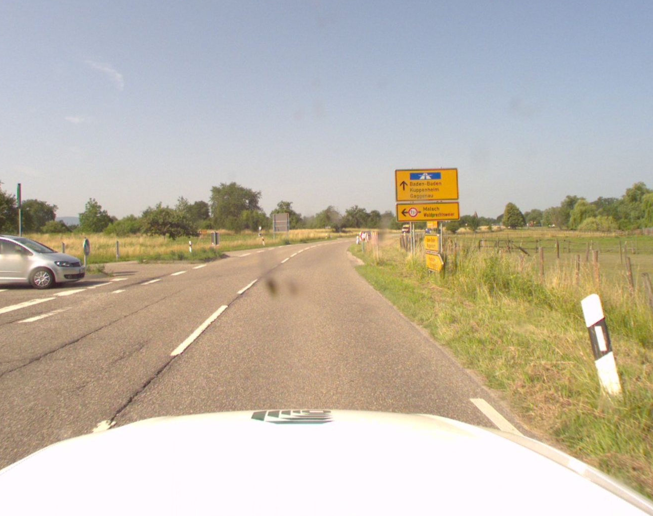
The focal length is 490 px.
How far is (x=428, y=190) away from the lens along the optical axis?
60.7ft

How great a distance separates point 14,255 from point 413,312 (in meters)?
11.1

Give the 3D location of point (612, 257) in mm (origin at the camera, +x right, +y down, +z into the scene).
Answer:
(23768, -146, 43269)

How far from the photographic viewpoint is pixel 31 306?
33.6ft

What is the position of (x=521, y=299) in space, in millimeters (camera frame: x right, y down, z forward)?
(4179, 852, 11091)

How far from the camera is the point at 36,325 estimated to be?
324 inches

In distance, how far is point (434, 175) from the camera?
60.7 feet

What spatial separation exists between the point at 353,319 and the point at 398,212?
10338mm

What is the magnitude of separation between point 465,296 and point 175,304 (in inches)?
261

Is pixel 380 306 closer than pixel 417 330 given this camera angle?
No

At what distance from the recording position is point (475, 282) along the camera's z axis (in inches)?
475

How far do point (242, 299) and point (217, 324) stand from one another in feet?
9.96

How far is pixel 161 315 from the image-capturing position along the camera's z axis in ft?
29.6

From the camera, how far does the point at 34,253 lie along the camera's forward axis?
13.2m

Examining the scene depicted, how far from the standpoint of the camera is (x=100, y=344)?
666cm

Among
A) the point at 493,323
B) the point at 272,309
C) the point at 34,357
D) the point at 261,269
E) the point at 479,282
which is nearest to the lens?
the point at 34,357

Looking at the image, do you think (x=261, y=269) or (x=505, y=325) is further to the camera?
(x=261, y=269)

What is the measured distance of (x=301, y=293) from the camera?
12.2 m

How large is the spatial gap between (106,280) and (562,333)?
1397 cm

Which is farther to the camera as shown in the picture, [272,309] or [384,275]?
[384,275]

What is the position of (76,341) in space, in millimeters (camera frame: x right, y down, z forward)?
(-3585, 1177, 6766)

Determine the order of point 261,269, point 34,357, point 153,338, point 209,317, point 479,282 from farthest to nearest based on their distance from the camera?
point 261,269
point 479,282
point 209,317
point 153,338
point 34,357

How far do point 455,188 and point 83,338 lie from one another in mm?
14807
